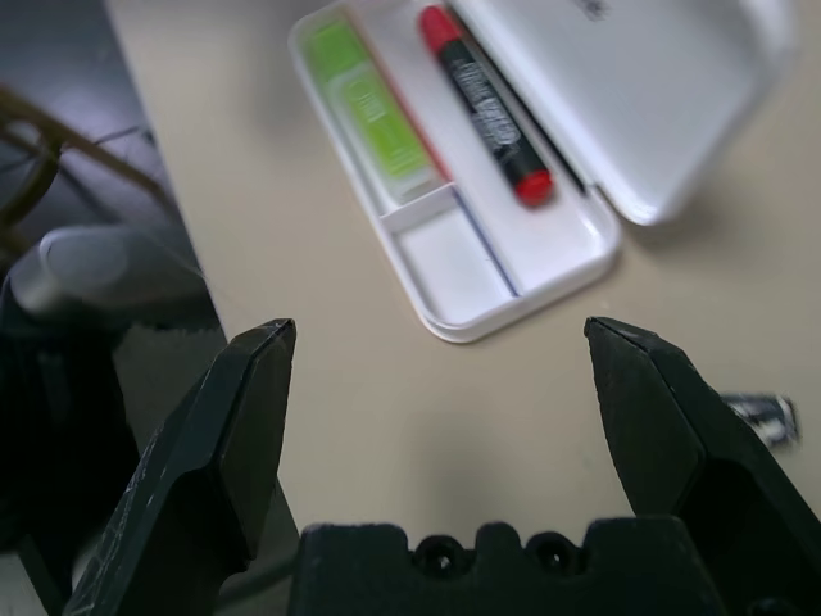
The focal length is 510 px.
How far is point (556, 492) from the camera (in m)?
0.185
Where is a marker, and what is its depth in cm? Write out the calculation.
Pixel: (529, 176)
Endpoints: (471, 113), (498, 96)
Size in pixels = √((498 − 471)² + (113 − 96)²) = 32 px
True size ≈ 1.4 cm
Depth = focal length × true size / size in pixels = 510 × 1.4 / 32 = 22.3 cm
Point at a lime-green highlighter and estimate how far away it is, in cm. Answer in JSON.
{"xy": [386, 141], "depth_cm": 23.2}
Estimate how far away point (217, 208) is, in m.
0.262
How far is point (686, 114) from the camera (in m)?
0.158
